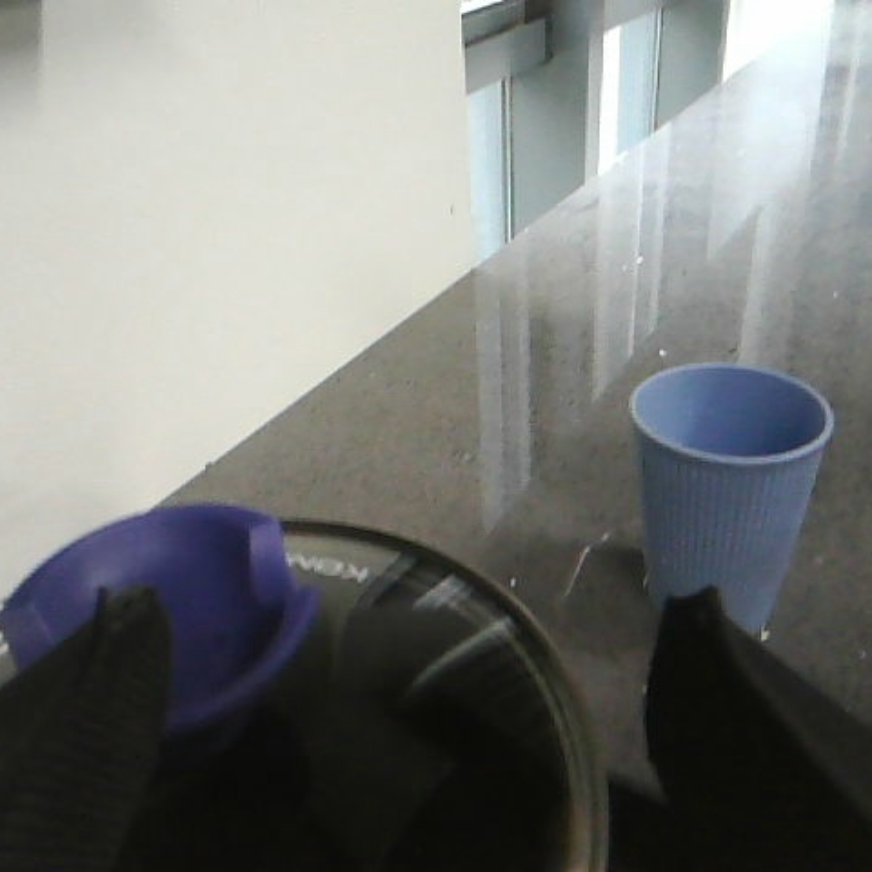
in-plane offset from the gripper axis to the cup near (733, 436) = Right: 15.4cm, down: 9.2cm.
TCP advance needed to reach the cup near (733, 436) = 28.9cm.
